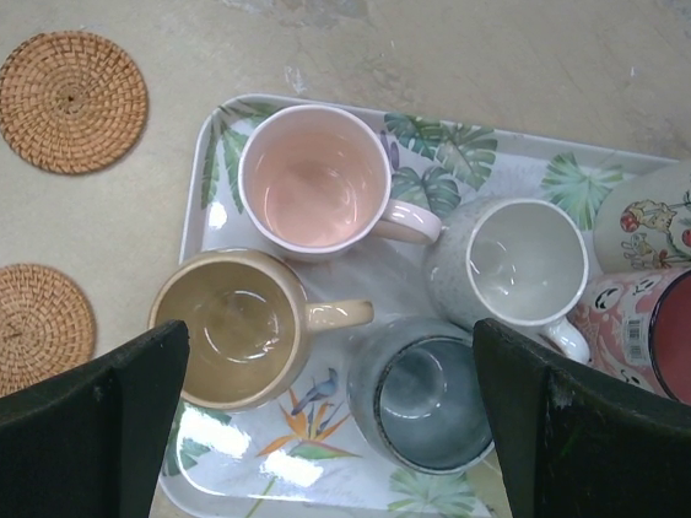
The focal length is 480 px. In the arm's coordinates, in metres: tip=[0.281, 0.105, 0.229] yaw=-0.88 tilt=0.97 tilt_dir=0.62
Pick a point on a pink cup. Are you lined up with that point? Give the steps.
Pink cup: at (313, 178)
Where the gripper would land if lowered straight down: (309, 321)
Gap right in the image ≈ 0.007 m
Gap up in the image ≈ 0.103 m
Image right, in the arm's axes = (cos(yaw), sin(yaw)) = (cos(-0.88), sin(-0.88)) = (0.637, -0.771)
Image up, in the arm's axes = (-sin(yaw), cos(yaw)) = (0.771, 0.637)
Move = gap right * image right + gap up * image up = 0.007 * (0.637, -0.771) + 0.103 * (0.771, 0.637) = (0.084, 0.060) m
New position = tip + move = (0.281, 0.105) + (0.084, 0.060) = (0.365, 0.165) m
Distance to move = sqrt(0.084^2 + 0.060^2) = 0.103 m
Lined up (within 0.02 m)? 0.103 >= 0.02, so no
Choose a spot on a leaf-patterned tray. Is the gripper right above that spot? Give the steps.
Leaf-patterned tray: at (301, 473)
Where the gripper would land if lowered straight down: (309, 321)
Gap right in the image ≈ -0.002 m
Gap up in the image ≈ -0.114 m
Image right, in the arm's axes = (cos(yaw), sin(yaw)) = (cos(-0.88), sin(-0.88)) = (0.637, -0.771)
Image up, in the arm's axes = (-sin(yaw), cos(yaw)) = (0.771, 0.637)
Move = gap right * image right + gap up * image up = -0.002 * (0.637, -0.771) + (-0.114) * (0.771, 0.637) = (-0.089, -0.071) m
New position = tip + move = (0.281, 0.105) + (-0.089, -0.071) = (0.192, 0.034) m
Distance to move = sqrt((-0.089)^2 + (-0.071)^2) = 0.114 m
Lined up (within 0.02 m)? 0.114 >= 0.02, so no
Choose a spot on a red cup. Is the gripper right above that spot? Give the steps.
Red cup: at (681, 338)
Where the gripper would land if lowered straight down: (309, 321)
Gap right in the image ≈ 0.257 m
Gap up in the image ≈ -0.015 m
Image right, in the arm's axes = (cos(yaw), sin(yaw)) = (cos(-0.88), sin(-0.88)) = (0.637, -0.771)
Image up, in the arm's axes = (-sin(yaw), cos(yaw)) = (0.771, 0.637)
Move = gap right * image right + gap up * image up = 0.257 * (0.637, -0.771) + (-0.015) * (0.771, 0.637) = (0.152, -0.208) m
New position = tip + move = (0.281, 0.105) + (0.152, -0.208) = (0.433, -0.103) m
Distance to move = sqrt(0.152^2 + (-0.208)^2) = 0.258 m
Lined up (within 0.02 m)? 0.258 >= 0.02, so no
